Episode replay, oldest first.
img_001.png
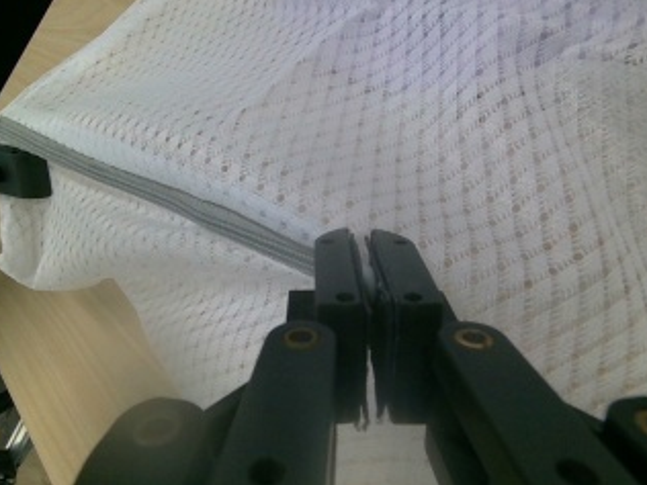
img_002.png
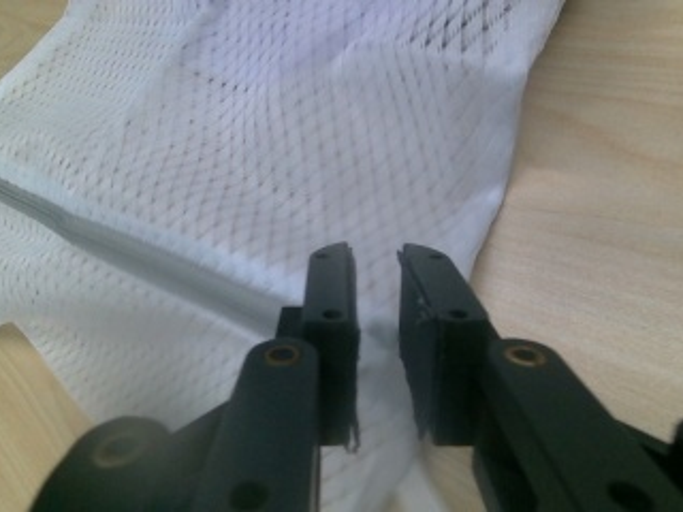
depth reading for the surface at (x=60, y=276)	20.9 centimeters.
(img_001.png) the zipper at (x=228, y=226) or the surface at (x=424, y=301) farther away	The zipper at (x=228, y=226).
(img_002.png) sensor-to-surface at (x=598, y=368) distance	13.3 centimeters.
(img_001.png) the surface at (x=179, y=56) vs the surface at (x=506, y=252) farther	The surface at (x=179, y=56).
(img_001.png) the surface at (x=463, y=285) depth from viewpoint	12.1 centimeters.
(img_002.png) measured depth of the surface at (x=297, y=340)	7.4 centimeters.
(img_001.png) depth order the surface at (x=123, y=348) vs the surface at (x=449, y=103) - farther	The surface at (x=123, y=348).
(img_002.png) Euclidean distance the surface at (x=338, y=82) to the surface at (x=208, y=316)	10.4 centimeters.
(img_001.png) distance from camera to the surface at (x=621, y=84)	14.1 centimeters.
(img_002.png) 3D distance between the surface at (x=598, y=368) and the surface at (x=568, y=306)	1.9 centimeters.
